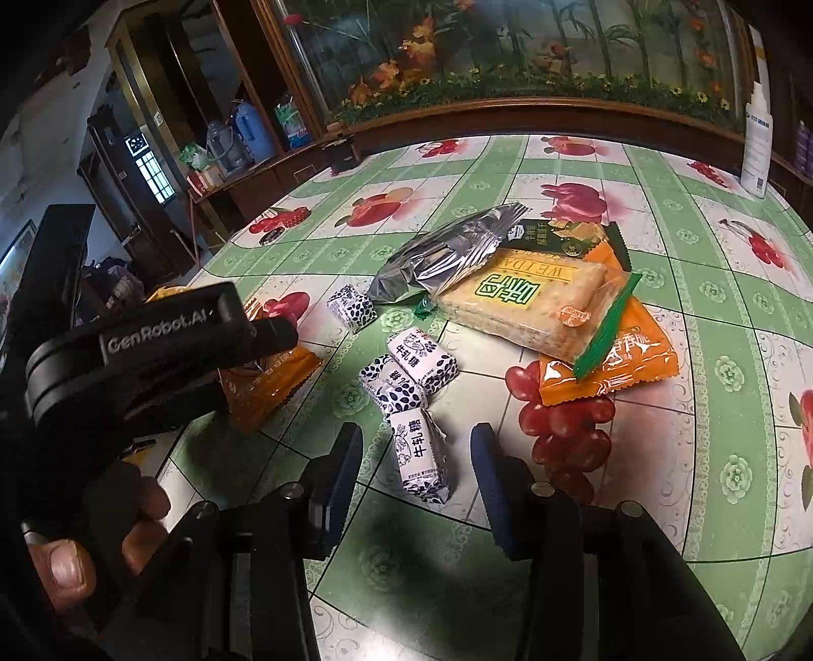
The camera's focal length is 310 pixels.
Would you say the white nougat candy seen at (348, 304) is wider than 1 cm? -> yes
What's the minimum gripper opening that fits around the white milk-candy wrapper seen at (416, 352)? Answer in cm. -> around 2.0 cm
Estimate depth: the white milk-candy wrapper seen at (416, 352). Answer in cm. -> around 14.9 cm
